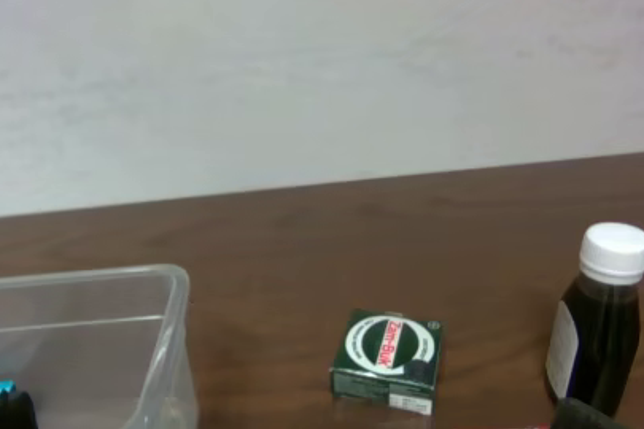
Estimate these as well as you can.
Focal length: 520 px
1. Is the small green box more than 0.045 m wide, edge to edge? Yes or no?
yes
